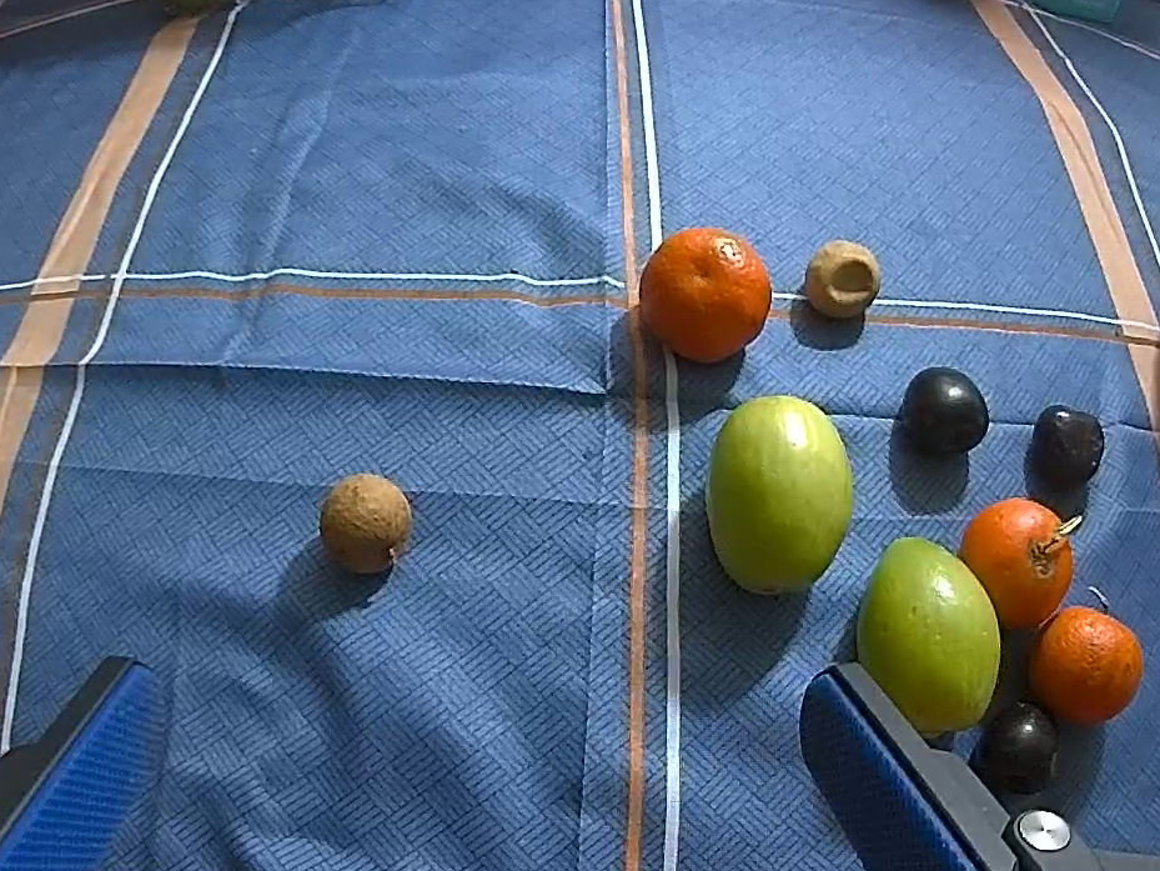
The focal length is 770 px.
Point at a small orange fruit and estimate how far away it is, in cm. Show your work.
Pixel: (708, 295)
Edge pixels: (659, 247), (752, 340)
Size in pixels = √((752 − 659)² + (340 − 247)²) = 132 px
Real size ≈ 3.7 cm
Distance from the camera = focal length × real size / size in pixels = 770 × 3.7 / 132 = 21.6 cm
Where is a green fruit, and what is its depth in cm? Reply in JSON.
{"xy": [777, 486], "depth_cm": 17.2}
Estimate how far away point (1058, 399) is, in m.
0.205
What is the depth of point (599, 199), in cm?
25.5
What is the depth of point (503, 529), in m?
0.209
